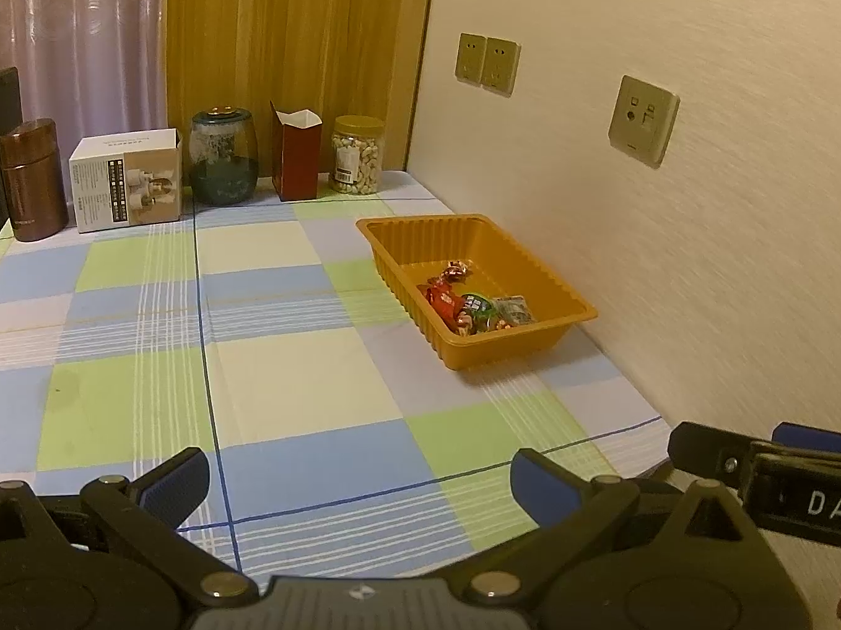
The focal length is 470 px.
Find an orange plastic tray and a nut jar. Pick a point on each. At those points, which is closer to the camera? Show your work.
Orange plastic tray: pixel (412, 248), depth: about 64.9 cm
Nut jar: pixel (357, 139), depth: about 78.4 cm
Comparison: 64.9 < 78.4
Answer: orange plastic tray
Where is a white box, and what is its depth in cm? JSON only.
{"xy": [123, 178], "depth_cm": 63.9}
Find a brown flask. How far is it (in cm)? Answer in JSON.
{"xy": [30, 150], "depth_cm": 56.0}
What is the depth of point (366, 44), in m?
0.775
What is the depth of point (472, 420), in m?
0.439
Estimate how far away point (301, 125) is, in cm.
72.8
